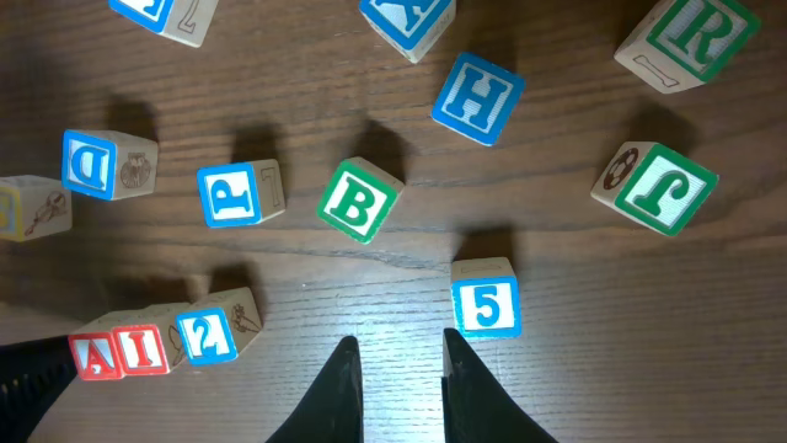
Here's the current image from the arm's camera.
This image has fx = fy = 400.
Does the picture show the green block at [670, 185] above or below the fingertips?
Above
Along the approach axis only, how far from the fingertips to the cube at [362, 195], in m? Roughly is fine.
0.10 metres
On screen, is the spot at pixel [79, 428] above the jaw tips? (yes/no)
No
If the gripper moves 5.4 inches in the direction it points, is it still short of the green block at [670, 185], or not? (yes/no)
No
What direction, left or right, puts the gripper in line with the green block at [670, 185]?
Right
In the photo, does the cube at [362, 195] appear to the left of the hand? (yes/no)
Yes
